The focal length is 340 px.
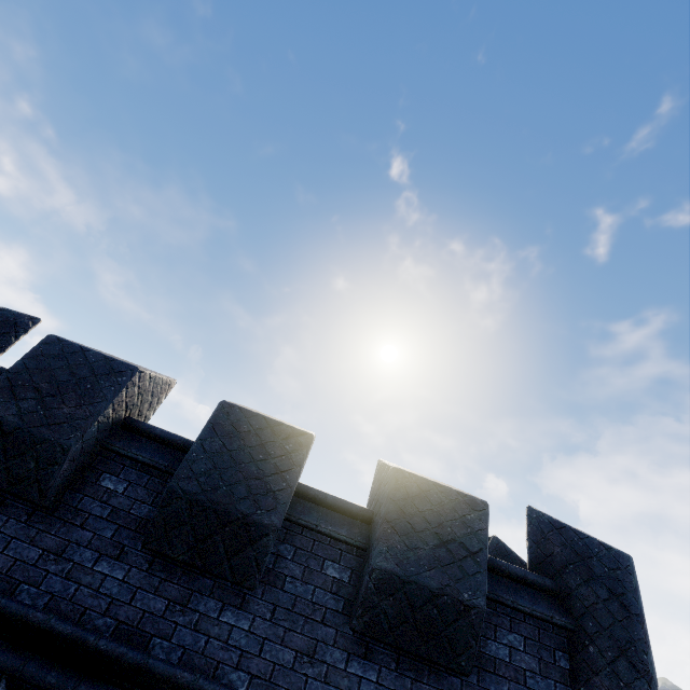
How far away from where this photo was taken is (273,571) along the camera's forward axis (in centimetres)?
409

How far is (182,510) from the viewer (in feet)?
12.8

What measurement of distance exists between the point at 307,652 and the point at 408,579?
1320mm

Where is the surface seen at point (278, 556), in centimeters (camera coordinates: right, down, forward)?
(-80, 257, 419)

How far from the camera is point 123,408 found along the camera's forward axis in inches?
184

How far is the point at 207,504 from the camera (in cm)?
393

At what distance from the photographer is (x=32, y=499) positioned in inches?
150

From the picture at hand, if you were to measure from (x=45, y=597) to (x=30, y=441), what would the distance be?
164cm

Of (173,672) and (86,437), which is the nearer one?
(173,672)

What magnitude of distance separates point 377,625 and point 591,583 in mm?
2945

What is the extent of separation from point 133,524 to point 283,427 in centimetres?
204

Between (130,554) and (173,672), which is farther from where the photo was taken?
(130,554)

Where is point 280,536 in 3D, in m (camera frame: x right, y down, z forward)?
(-0.80, 2.39, 4.32)

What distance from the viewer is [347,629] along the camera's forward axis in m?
3.92

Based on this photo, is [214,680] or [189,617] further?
[189,617]

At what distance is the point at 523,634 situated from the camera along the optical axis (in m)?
4.22

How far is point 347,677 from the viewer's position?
145 inches

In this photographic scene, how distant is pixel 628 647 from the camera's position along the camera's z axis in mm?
3979

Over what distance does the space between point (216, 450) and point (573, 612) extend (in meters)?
4.98

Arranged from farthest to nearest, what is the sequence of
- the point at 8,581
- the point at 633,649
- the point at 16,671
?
the point at 633,649 > the point at 8,581 > the point at 16,671

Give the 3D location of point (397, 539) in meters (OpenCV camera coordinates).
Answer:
(0.62, 2.31, 4.10)

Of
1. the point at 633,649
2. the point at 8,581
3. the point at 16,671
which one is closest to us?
the point at 16,671

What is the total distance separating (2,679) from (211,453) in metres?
2.89
